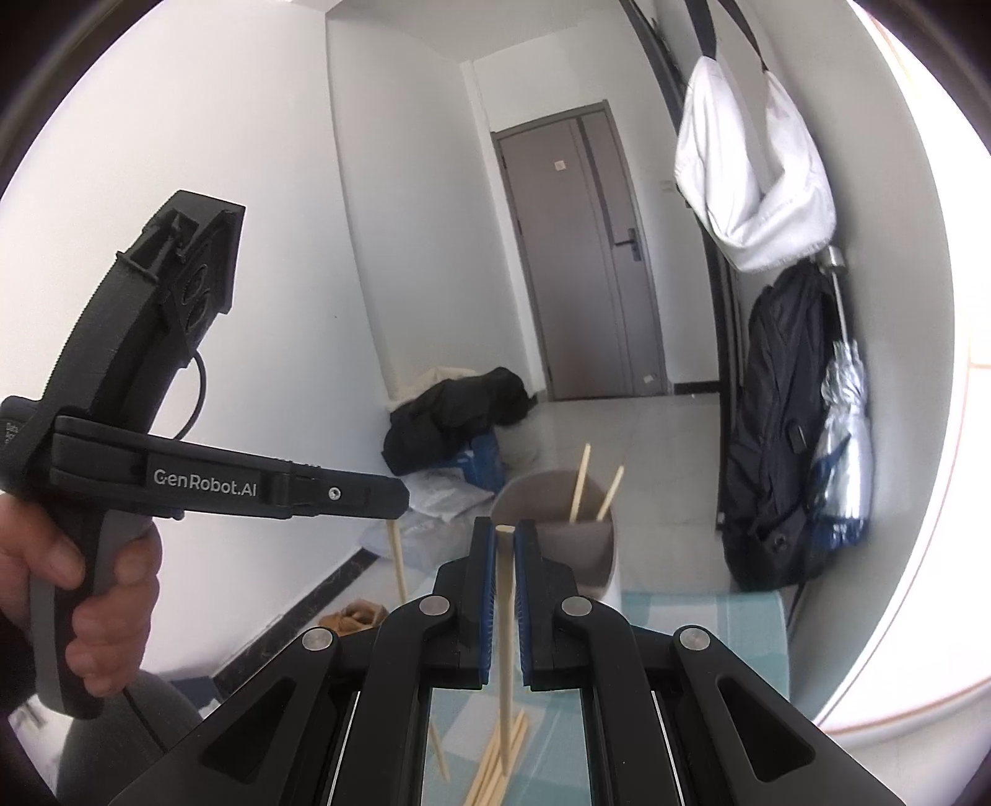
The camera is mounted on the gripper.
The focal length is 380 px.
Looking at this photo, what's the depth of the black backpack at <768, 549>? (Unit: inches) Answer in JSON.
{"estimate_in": 14.7}

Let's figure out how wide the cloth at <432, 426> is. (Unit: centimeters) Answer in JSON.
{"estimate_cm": 22.5}

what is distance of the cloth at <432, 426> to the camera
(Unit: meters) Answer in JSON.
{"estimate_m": 1.224}

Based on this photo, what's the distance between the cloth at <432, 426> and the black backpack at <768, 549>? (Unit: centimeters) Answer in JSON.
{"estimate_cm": 103.3}

